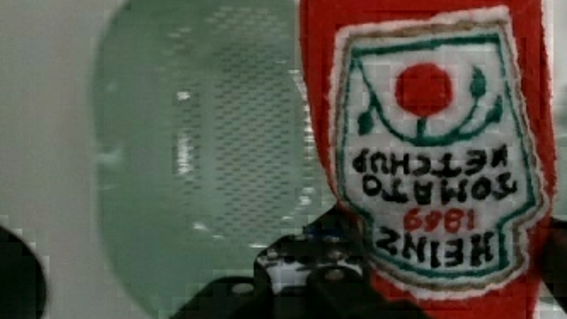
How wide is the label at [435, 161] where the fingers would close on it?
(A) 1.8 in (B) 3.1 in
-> (A)
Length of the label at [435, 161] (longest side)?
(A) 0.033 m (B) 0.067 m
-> (B)
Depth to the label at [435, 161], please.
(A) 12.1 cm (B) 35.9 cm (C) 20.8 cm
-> (A)
